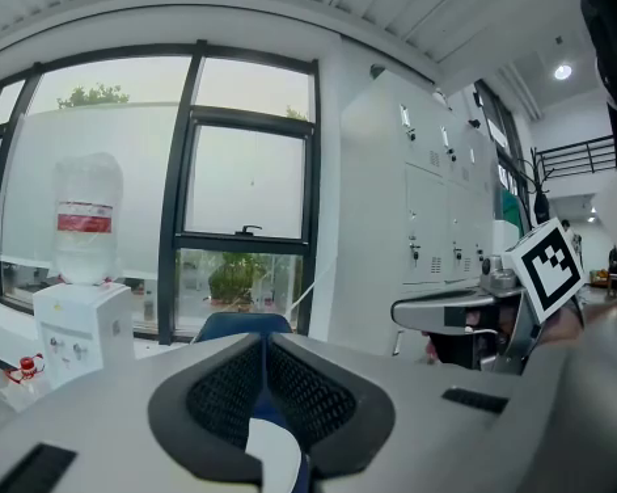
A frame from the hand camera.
From the camera's viewpoint, the farther of the spot at pixel [379, 198] and the spot at pixel [290, 125] is the spot at pixel [290, 125].
The estimated depth of the spot at pixel [240, 118] from the camera is one hundred thirteen centimetres.
From the viewpoint of this photo, the spot at pixel [284, 114] is one hundred thirty-two centimetres away.
The camera sees the spot at pixel [270, 197] at a depth of one hundred twenty-nine centimetres.
In the real scene, the spot at pixel [270, 197] and the spot at pixel [284, 114] are separated by sixty-seven centimetres, point to point.
Relative to the camera, the spot at pixel [338, 243] sits at a depth of one hundred twelve centimetres.
